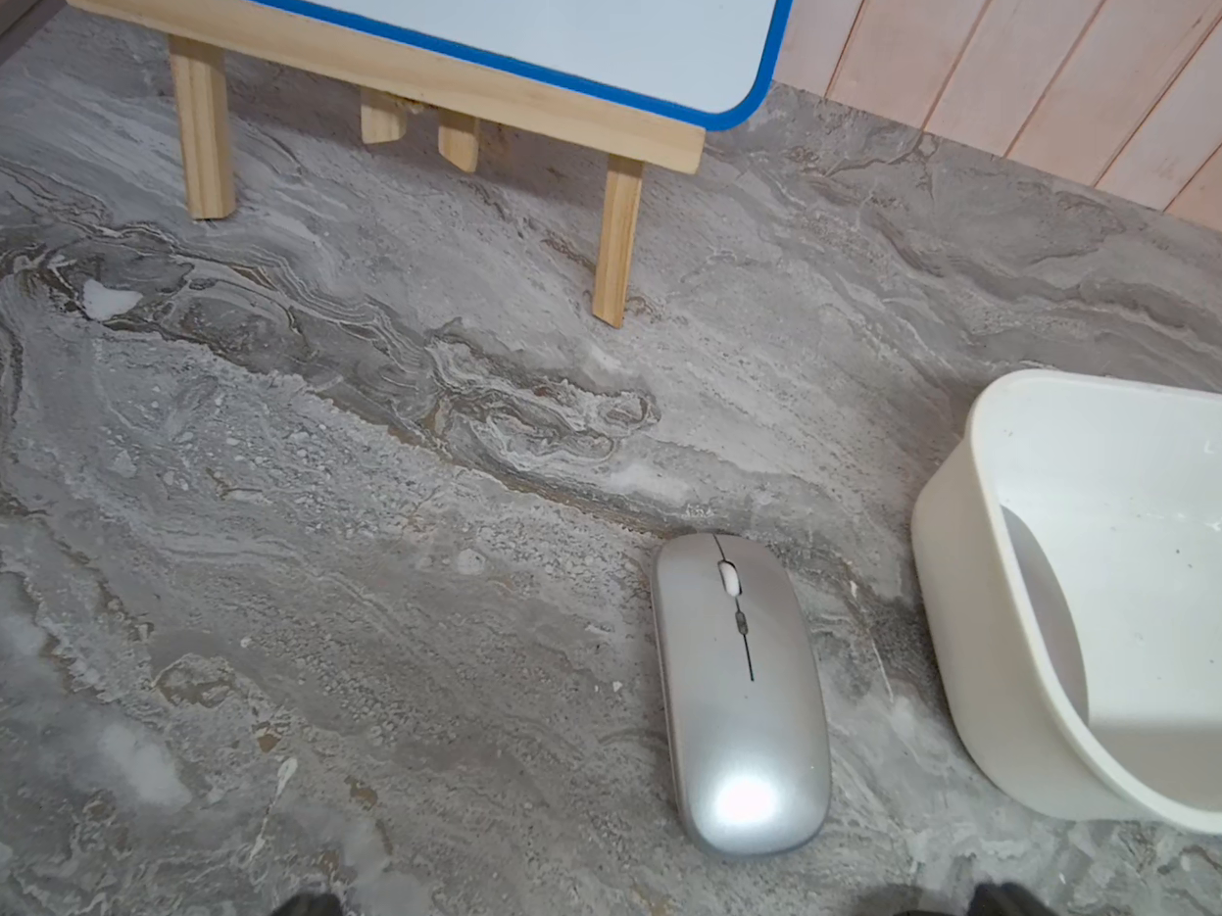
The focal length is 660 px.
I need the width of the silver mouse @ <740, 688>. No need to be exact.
2 in
